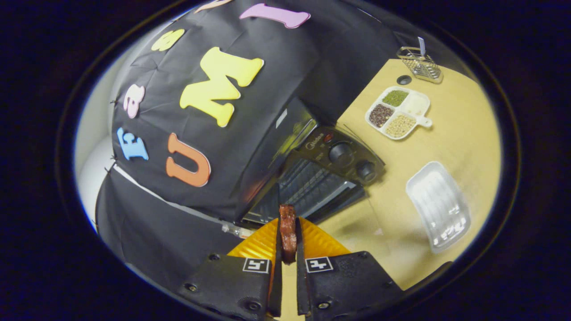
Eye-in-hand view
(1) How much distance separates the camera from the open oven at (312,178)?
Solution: 15.3 inches
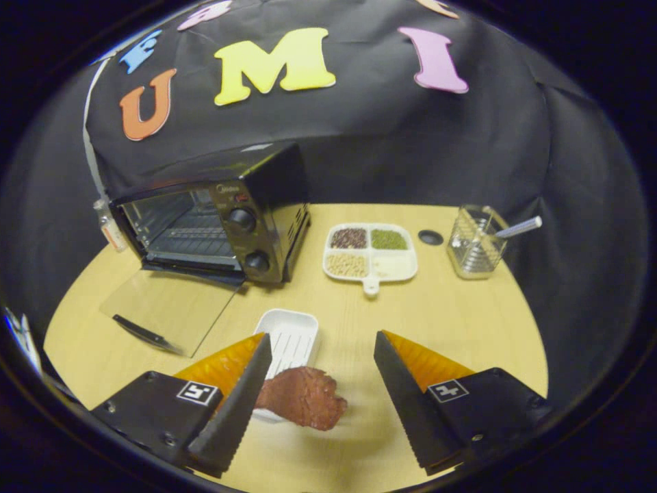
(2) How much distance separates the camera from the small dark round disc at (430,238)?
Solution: 15.8 inches
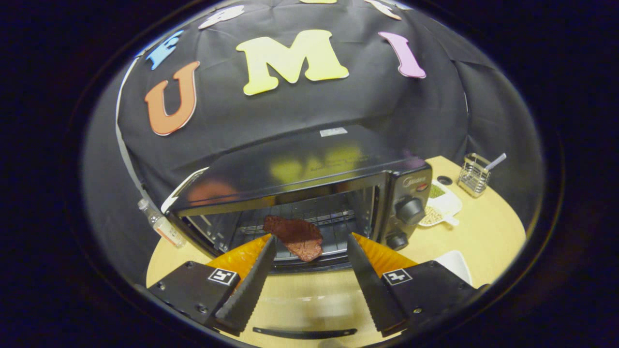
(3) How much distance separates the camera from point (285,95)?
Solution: 16.9 inches
